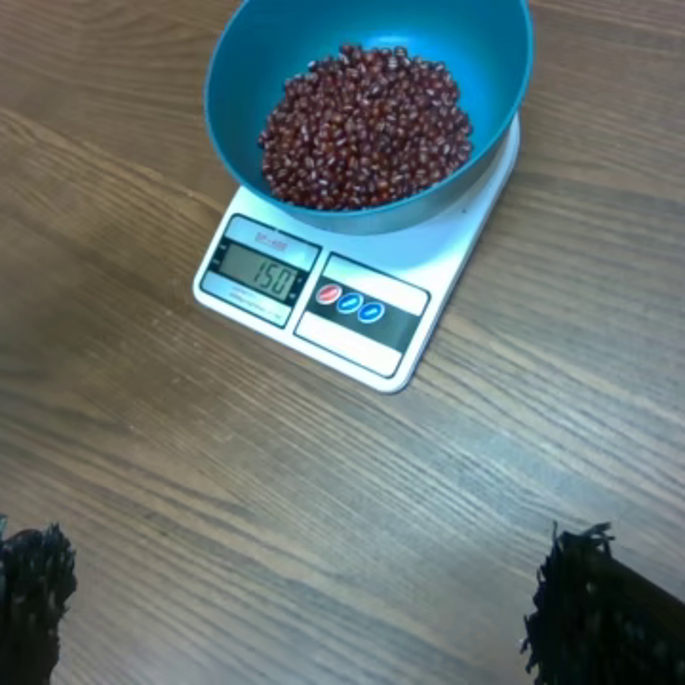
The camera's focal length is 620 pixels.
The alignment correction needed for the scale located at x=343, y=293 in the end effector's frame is 2 cm to the right and 6 cm down.
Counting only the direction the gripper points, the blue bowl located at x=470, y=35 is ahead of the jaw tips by 31 cm.
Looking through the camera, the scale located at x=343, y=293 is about 37 cm away.
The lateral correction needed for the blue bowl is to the right.
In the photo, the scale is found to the right of the gripper.
